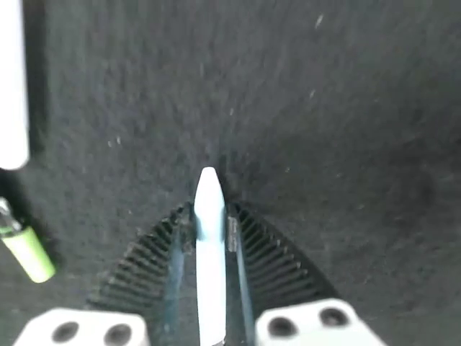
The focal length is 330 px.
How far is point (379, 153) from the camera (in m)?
0.11
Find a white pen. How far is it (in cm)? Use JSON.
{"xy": [11, 86], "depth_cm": 10.6}
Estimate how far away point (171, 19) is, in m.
0.10
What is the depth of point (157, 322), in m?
0.08
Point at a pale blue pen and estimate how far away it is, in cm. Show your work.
Position in the image: (210, 244)
Edges: (195, 256), (224, 256)
Apparent size = 224 - 195 = 29 px
True size ≈ 1.2 cm
Distance = focal length * true size / apparent size = 330 * 1.2 / 29 = 13.7 cm
